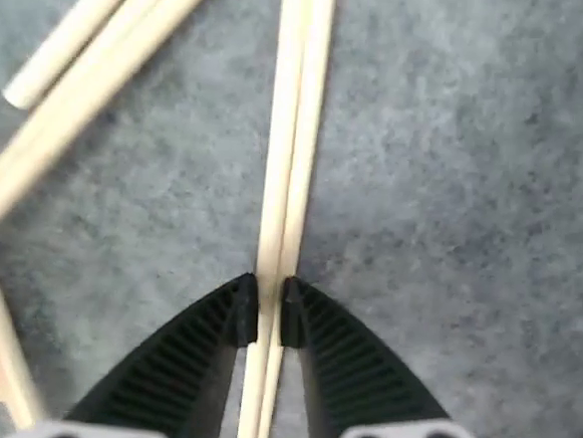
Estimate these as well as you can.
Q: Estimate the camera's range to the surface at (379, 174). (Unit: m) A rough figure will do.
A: 0.11 m
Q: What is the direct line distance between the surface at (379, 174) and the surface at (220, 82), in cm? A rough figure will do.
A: 4 cm
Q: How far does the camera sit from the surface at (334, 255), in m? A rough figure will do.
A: 0.12 m
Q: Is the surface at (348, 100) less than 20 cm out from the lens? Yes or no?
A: yes
